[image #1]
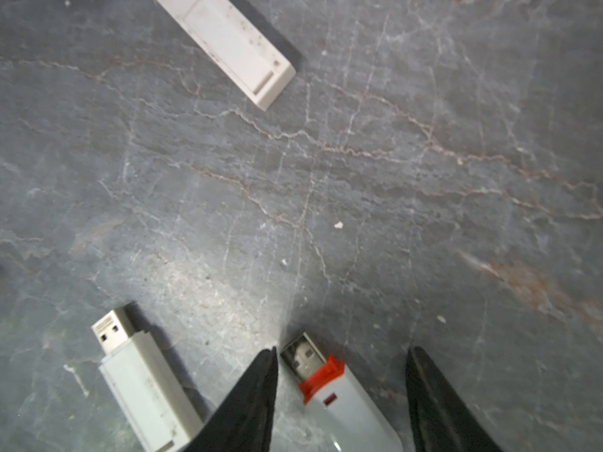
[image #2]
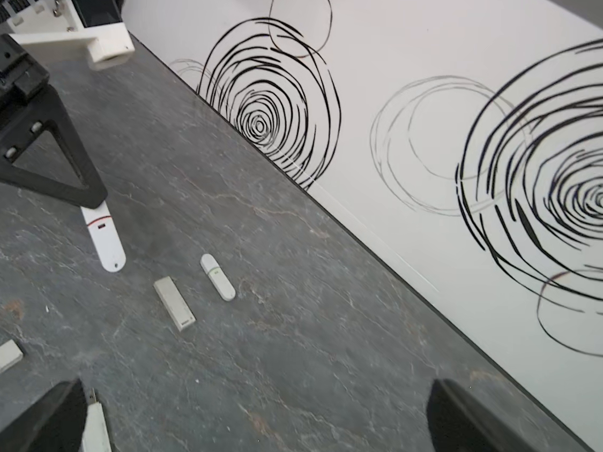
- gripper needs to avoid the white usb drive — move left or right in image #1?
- right
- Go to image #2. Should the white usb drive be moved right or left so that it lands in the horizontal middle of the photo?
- right
